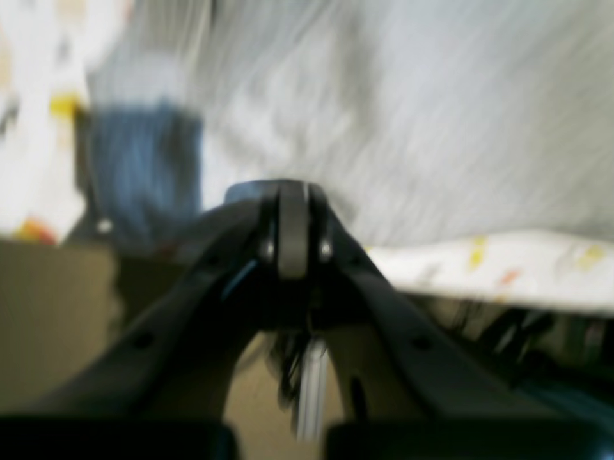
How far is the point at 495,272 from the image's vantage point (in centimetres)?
15.5

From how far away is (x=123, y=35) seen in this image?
0.419 ft

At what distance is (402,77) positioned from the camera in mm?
144

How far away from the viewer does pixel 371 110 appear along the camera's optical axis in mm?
143

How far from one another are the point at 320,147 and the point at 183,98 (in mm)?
56

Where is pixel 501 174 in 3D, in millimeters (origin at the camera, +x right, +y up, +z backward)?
(82, 24, -151)

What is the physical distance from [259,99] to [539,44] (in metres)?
0.121

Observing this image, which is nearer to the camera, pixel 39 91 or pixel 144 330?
pixel 144 330

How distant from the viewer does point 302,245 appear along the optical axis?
0.097 m

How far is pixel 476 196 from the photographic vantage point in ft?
0.493

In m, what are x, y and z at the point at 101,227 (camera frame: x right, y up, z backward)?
(-0.078, 0.001, -0.128)

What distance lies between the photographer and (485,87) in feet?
0.488

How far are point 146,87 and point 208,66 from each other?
0.082ft

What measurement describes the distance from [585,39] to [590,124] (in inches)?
1.43

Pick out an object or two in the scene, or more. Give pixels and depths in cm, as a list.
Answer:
- grey cloth [451, 127]: 14.7 cm

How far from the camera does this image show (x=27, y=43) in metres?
0.122

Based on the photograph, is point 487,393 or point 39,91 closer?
point 487,393
